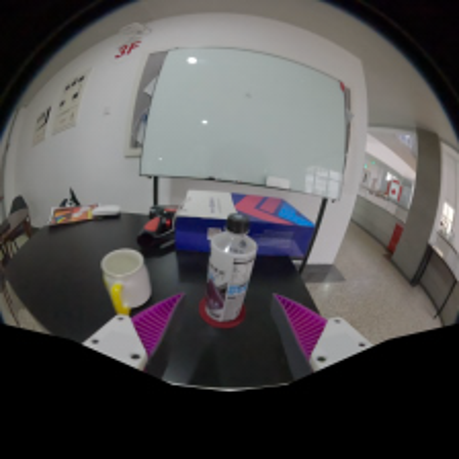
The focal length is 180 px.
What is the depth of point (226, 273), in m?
0.24
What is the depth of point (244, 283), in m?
0.26
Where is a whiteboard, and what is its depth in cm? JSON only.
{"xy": [232, 115], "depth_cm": 81.8}
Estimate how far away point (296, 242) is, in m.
0.53
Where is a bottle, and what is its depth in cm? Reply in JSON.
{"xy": [232, 255], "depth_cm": 23.1}
